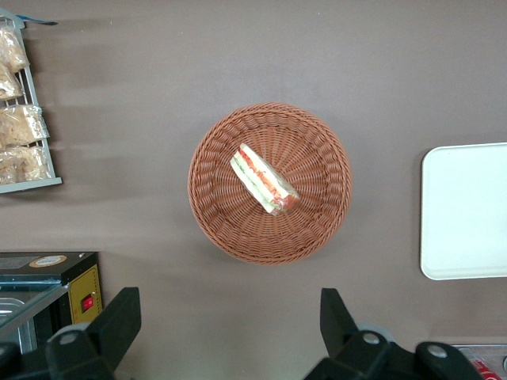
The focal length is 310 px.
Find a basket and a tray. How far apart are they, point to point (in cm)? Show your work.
Basket: at (293, 138), depth ≈ 57.2 cm
Tray: at (463, 207), depth ≈ 59.3 cm
Difference in the image plane ≈ 35.8 cm
Depth difference = 59.3 - 57.2 = 2.1 cm
Straight-line distance = sqrt(difference in the image plane^2 + depth difference^2) = sqrt(35.8^2 + 2.1^2) = 35.9 cm
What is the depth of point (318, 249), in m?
0.564
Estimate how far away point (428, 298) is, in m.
0.626
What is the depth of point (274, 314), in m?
0.647
